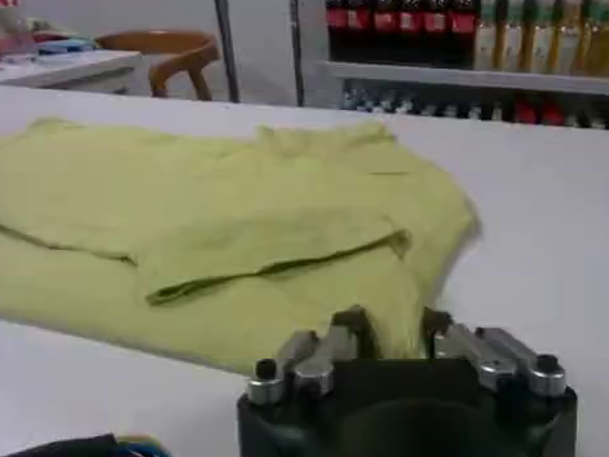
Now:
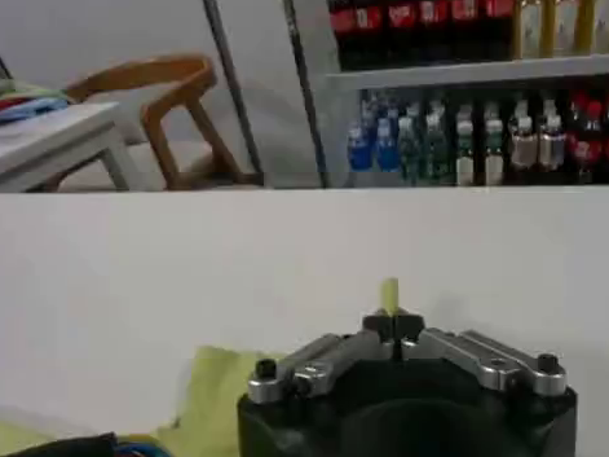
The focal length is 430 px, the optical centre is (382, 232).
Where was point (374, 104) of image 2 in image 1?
[354, 97]
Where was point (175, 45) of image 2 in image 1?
[181, 23]
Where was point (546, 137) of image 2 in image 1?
hidden
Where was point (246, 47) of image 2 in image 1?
[247, 34]
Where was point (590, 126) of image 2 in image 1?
hidden
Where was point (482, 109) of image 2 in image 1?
[444, 109]
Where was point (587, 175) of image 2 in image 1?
hidden
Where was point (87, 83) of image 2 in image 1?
[97, 42]
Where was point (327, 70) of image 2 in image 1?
[318, 59]
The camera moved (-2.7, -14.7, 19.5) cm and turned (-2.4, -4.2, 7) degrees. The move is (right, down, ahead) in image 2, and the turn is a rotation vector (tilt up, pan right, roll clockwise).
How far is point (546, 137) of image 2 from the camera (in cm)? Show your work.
In image 1: hidden, so can't triangulate
Estimated depth ≈ 103.6 cm
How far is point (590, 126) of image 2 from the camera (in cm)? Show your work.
In image 1: hidden, so can't triangulate
Estimated depth ≈ 100.9 cm
